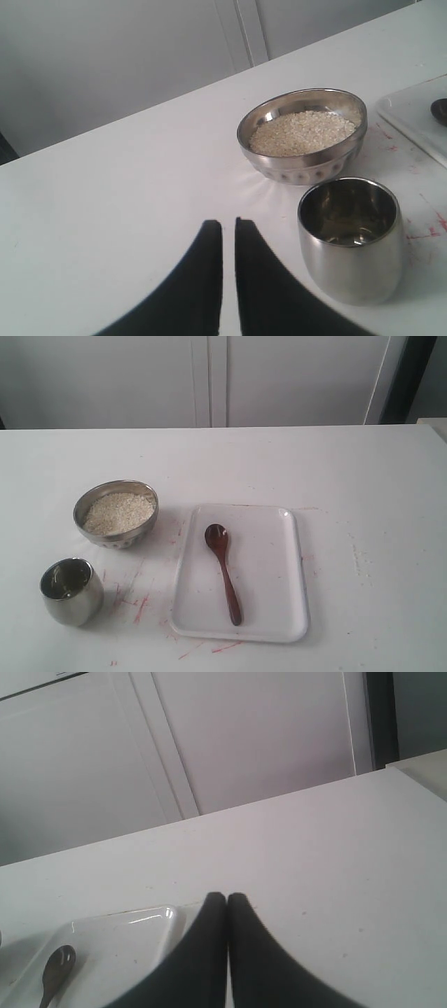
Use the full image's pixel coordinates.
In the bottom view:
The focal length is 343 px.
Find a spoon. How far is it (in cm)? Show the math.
Location: (57, 966)
Edge pixels: (43, 994), (70, 946)
Size in the image = sqrt((70 - 43)**2 + (994 - 946)**2) = 55 px
True size ~ 6.8 cm
Distance = focal length * true size / size in the image = 343 * 6.8 / 55 = 42.4 cm
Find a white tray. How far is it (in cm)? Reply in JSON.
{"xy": [119, 953], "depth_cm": 44.4}
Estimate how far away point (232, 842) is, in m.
0.628
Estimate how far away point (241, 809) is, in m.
0.747
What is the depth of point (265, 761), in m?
0.938
